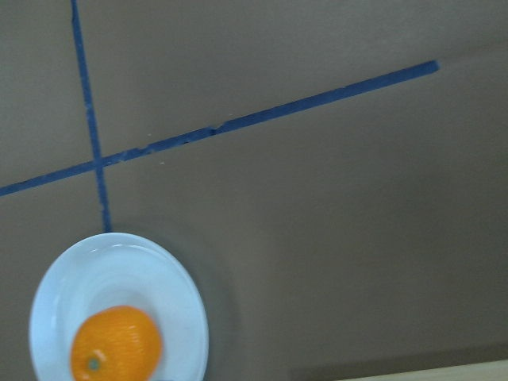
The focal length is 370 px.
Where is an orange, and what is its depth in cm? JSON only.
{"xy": [117, 345], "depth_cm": 31.8}
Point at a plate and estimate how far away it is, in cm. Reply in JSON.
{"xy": [108, 270], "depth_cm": 36.5}
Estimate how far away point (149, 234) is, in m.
0.359
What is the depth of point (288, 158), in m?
0.328
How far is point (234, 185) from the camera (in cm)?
34.0
